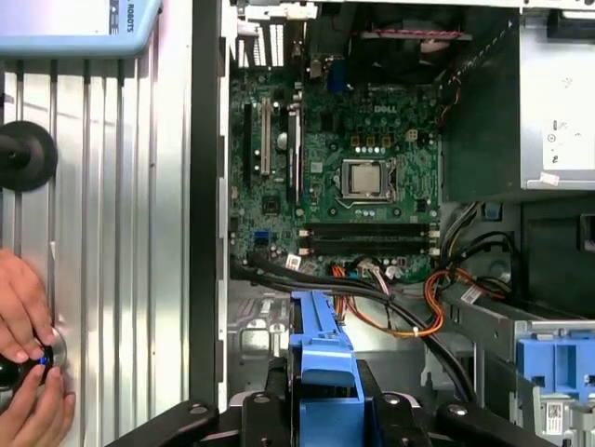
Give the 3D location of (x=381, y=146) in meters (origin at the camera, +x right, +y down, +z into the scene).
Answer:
(0.097, -0.095, 0.428)

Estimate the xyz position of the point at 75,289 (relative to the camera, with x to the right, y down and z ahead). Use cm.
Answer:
(-26.4, 7.2, 43.4)

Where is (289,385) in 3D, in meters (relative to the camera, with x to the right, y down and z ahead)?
(-0.003, 0.054, 0.127)

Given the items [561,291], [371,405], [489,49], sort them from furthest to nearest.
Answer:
[561,291] > [489,49] > [371,405]

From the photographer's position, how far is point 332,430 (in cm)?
11.6

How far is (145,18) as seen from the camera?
0.397m

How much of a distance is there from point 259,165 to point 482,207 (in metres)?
0.270

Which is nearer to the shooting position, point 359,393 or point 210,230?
point 359,393

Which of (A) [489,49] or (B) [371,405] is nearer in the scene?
(B) [371,405]

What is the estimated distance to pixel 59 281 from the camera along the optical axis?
433mm

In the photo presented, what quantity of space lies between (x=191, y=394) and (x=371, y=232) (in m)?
0.253

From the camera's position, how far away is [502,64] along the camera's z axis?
0.315 m

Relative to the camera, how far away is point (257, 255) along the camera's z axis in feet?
1.200

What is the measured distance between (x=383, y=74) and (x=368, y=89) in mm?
74

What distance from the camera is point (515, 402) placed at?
0.279 metres

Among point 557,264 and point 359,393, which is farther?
point 557,264

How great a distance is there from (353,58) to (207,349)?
0.277 meters

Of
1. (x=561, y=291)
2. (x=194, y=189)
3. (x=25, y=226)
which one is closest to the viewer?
(x=194, y=189)

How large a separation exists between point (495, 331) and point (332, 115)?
0.279 metres

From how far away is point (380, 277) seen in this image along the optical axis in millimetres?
389

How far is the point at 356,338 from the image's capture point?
17.37 inches

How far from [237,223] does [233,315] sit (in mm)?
116

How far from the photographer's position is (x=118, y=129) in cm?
43.7
